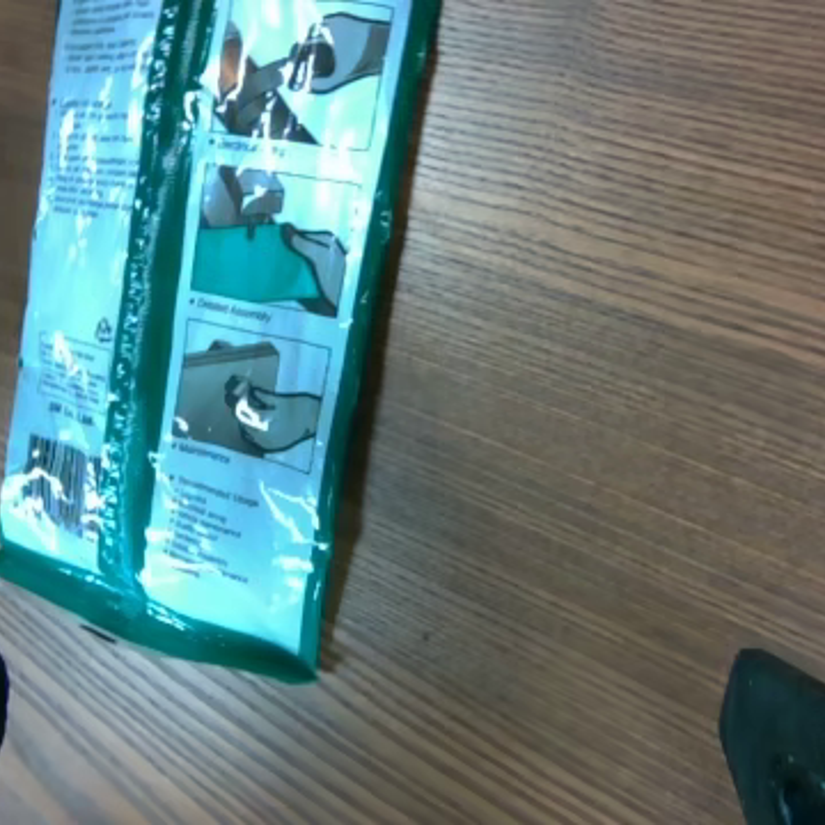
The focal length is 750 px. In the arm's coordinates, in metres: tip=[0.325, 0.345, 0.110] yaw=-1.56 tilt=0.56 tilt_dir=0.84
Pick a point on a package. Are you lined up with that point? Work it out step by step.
Package: pixel (237, 101)
Where the gripper would land: (549, 515)
Error right in the image ~ -0.089 m
Error up in the image ~ 0.118 m
Image right, in the arm's axes = (cos(yaw), sin(yaw)) = (cos(-1.56), sin(-1.56)) = (0.011, -1.000)
Image up, in the arm's axes = (-sin(yaw), cos(yaw)) = (1.000, 0.011)
Move = error right * image right + error up * image up = -0.089 * (0.011, -1.000) + 0.118 * (1.000, 0.011) = (0.117, 0.090) m
Goal = tip + move = (0.325, 0.345) + (0.117, 0.090) = (0.442, 0.435) m
Distance to move = sqrt(0.117**2 + 0.090**2) = 0.148 m
Lined up (within 0.02 m)? 0.148 >= 0.02, so no
